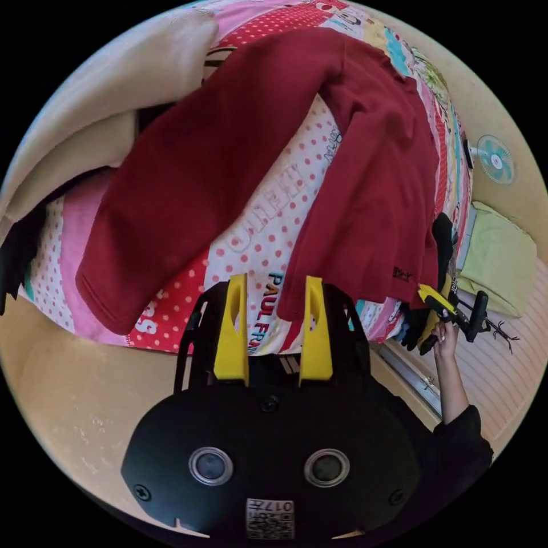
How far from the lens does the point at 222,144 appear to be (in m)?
0.12

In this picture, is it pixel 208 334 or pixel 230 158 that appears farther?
pixel 230 158

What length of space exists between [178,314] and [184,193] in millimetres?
132

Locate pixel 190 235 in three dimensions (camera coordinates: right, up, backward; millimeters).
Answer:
(-84, 44, -143)

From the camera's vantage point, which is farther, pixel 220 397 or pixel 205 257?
pixel 205 257

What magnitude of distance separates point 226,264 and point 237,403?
0.470 feet

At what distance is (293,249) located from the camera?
0.19 meters

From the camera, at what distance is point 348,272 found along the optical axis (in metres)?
0.23

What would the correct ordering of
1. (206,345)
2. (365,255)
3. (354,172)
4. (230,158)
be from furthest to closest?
(365,255)
(354,172)
(230,158)
(206,345)

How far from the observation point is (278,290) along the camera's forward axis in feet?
0.68

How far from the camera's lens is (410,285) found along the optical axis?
0.32 m

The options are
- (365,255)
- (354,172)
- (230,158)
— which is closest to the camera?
(230,158)

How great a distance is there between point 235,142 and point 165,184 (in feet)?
0.26

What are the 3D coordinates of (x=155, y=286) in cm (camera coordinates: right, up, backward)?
(-12.0, -0.7, -13.5)

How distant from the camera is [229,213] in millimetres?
150

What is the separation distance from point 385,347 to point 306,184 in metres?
2.24

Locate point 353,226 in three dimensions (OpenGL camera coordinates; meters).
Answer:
(0.114, 0.078, -0.213)

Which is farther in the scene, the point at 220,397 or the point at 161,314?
the point at 161,314

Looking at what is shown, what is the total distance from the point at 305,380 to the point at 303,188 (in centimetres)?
18.8

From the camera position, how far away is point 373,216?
8.50 inches

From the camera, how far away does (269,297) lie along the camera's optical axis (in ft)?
0.68

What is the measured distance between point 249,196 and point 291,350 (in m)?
0.25

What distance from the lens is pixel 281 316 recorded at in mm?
214
